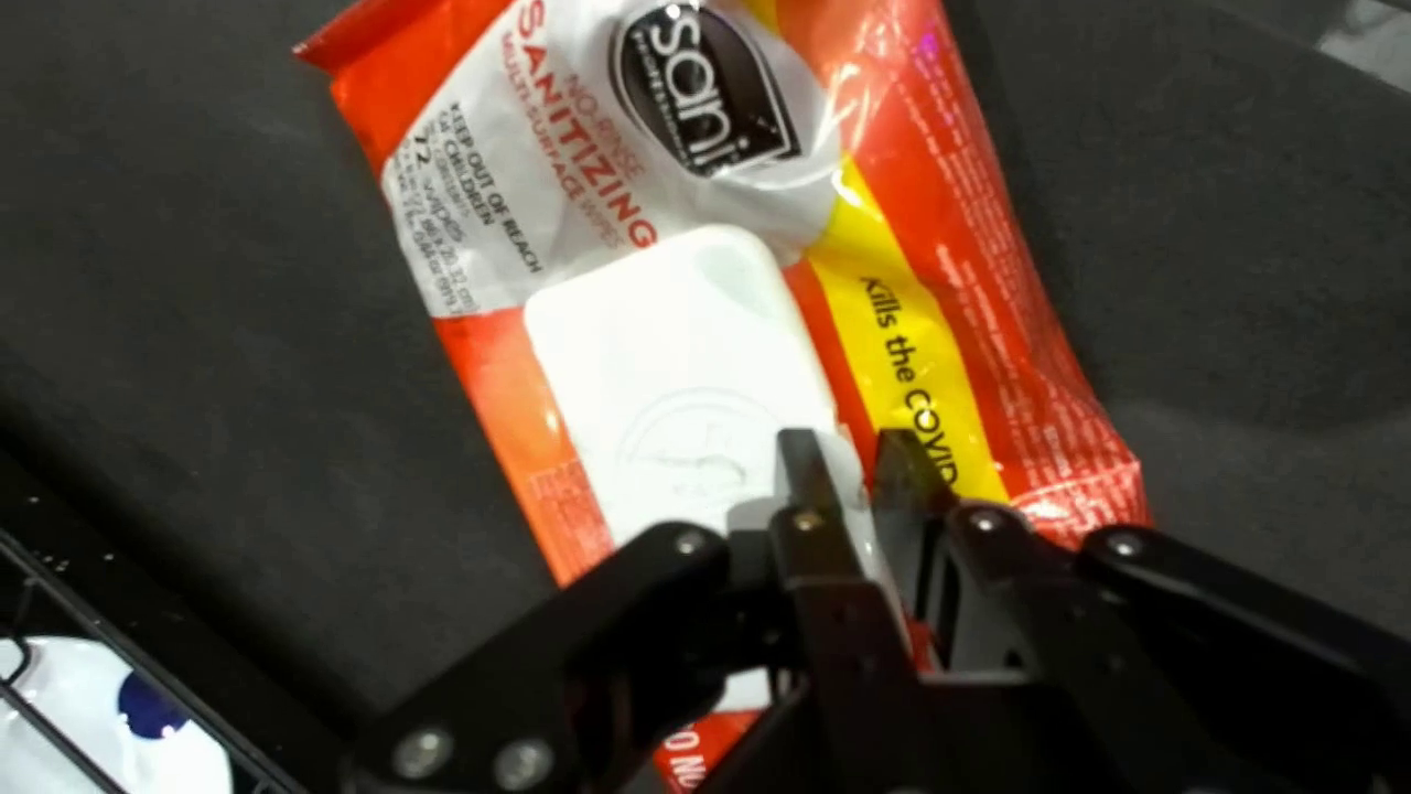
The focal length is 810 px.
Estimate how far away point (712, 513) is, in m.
0.194
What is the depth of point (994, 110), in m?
0.184
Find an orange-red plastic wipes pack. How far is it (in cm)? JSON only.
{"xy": [692, 185], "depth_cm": 17.9}
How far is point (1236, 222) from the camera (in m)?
0.175
